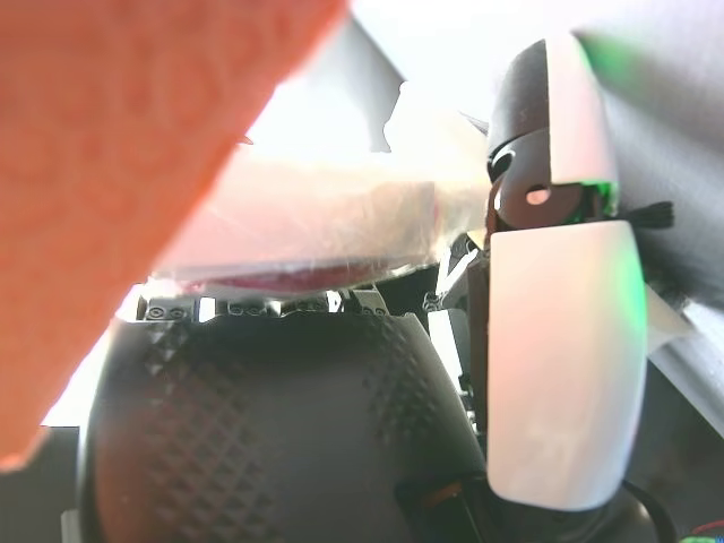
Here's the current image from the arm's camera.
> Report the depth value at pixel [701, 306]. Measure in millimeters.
About 169 mm from the camera.
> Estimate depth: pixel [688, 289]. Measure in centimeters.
Approximately 16.9 cm.
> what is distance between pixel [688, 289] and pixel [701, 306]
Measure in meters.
They're about 0.011 m apart.
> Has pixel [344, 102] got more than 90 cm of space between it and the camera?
no
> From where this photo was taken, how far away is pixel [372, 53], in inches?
Depth: 17.7 in.
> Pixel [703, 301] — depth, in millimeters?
I'd say 164 mm.
